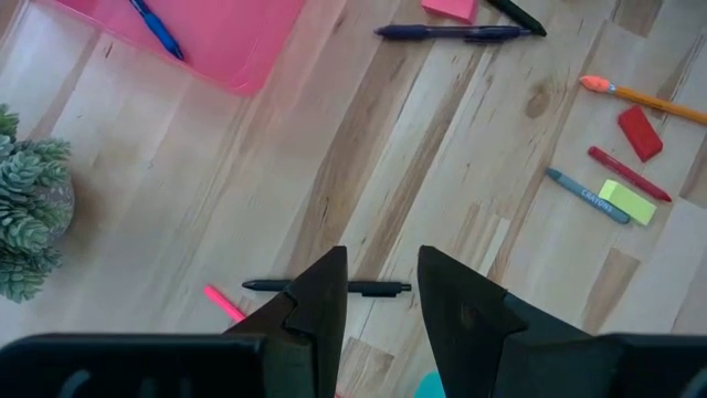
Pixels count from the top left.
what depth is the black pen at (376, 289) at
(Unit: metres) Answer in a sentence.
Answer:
The black pen at (376, 289) lies at roughly 0.314 meters from the camera.
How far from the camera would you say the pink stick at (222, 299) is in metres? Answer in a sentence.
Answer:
From the viewpoint of this photo, the pink stick at (222, 299) is 0.311 meters away.
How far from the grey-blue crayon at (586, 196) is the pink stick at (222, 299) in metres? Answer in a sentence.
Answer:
In the real scene, the pink stick at (222, 299) and the grey-blue crayon at (586, 196) are separated by 0.338 meters, point to point.
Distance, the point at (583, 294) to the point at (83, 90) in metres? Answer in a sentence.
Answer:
The estimated distance from the point at (83, 90) to the point at (583, 294) is 0.485 meters.
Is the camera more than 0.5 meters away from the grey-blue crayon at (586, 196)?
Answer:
No
